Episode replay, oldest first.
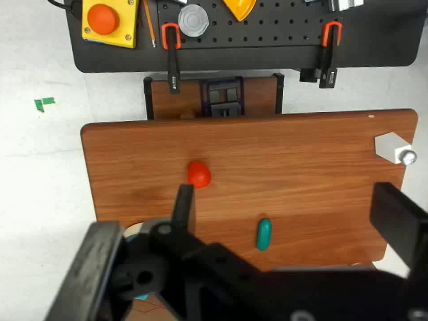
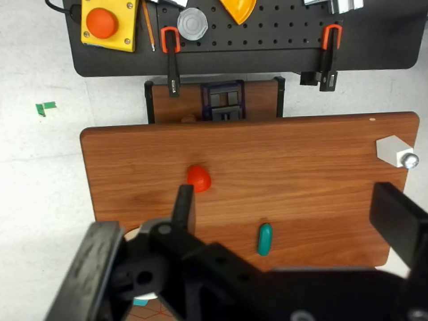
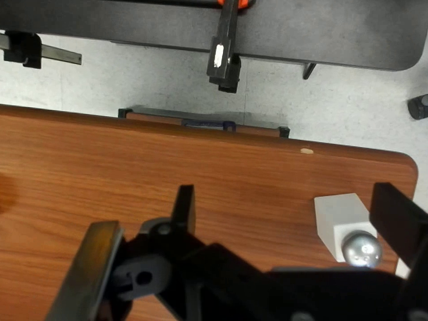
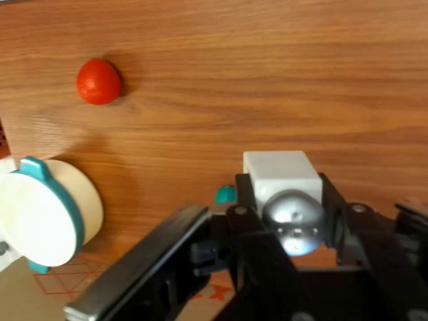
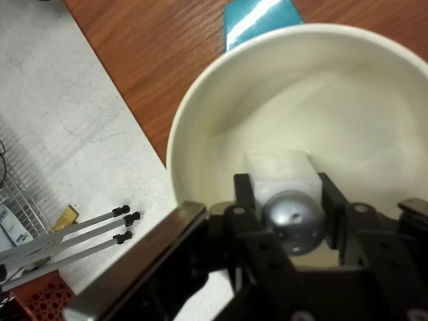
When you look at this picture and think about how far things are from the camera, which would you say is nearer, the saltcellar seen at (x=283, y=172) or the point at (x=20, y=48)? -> saltcellar seen at (x=283, y=172)
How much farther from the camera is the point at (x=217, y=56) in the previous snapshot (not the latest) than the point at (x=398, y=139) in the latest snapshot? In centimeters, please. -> 15.0
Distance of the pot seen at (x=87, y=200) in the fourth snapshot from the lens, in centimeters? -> 39.8
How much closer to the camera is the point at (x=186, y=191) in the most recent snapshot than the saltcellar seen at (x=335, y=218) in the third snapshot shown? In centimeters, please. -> 6.7
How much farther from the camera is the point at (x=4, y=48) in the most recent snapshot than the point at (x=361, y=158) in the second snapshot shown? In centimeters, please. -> 55.9
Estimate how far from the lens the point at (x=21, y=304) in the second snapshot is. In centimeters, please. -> 157.1
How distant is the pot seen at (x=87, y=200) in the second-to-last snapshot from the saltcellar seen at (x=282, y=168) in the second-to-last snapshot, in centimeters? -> 30.5
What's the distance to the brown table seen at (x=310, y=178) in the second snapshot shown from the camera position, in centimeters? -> 62.5
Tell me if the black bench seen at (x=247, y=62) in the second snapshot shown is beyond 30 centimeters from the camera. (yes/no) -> yes
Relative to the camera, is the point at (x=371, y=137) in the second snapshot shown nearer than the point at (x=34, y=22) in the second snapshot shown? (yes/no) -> yes
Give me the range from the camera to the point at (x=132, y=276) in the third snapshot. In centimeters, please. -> 11.2
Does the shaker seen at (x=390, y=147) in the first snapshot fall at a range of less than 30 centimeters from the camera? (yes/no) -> no
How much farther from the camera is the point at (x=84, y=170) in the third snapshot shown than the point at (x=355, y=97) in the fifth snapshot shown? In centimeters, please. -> 15.4
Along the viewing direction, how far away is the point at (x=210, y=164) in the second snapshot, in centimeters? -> 58.7
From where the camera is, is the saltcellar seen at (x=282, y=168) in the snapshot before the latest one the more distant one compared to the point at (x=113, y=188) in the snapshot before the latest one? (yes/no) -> no
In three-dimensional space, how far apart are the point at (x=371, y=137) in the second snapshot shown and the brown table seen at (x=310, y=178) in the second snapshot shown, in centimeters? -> 13.7
